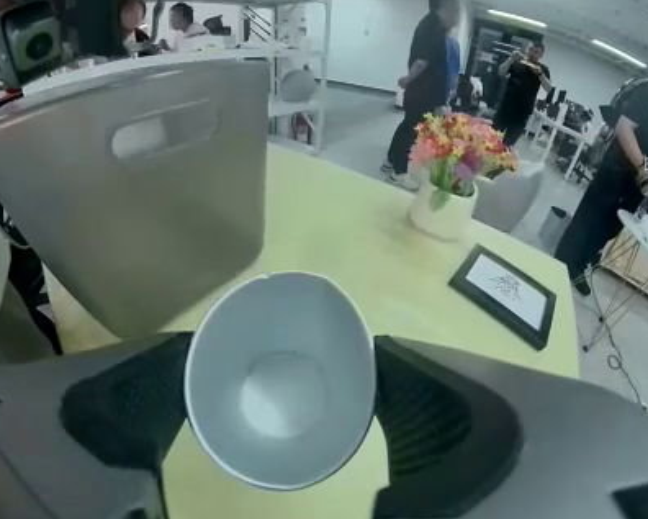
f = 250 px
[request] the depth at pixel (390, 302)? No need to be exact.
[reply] approximately 30 centimeters
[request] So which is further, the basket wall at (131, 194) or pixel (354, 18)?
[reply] pixel (354, 18)
